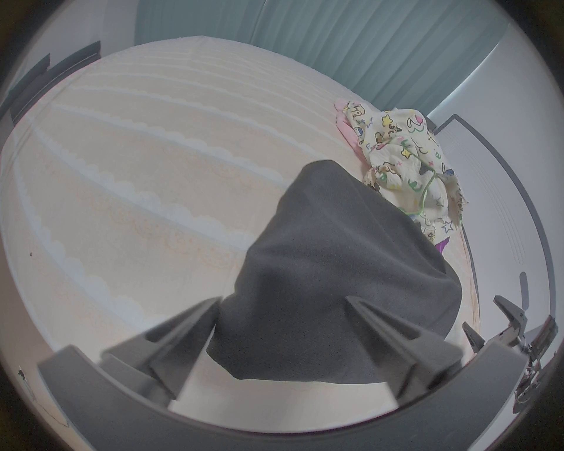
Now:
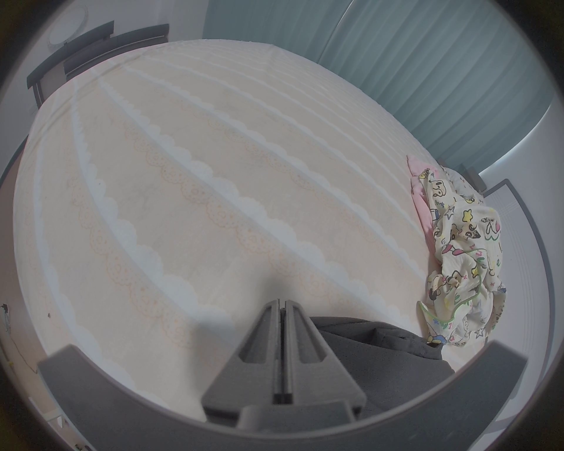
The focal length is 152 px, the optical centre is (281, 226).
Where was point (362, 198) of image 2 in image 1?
[271, 122]
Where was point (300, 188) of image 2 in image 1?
[211, 120]
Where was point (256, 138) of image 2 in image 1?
[179, 101]
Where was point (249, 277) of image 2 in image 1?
[171, 169]
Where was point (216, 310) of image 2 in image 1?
[147, 191]
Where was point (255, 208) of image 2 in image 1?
[177, 134]
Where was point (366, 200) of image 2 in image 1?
[276, 123]
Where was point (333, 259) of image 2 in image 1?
[240, 154]
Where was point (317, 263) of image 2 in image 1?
[226, 156]
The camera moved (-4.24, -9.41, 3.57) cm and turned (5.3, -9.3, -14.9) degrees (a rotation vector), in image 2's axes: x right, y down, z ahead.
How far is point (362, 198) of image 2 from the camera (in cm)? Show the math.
In image 1: (271, 122)
Lens distortion: too large to triangulate
Depth ≈ 17.0 cm
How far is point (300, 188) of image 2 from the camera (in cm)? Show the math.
In image 1: (211, 120)
Lens distortion: too large to triangulate
Depth ≈ 14.0 cm
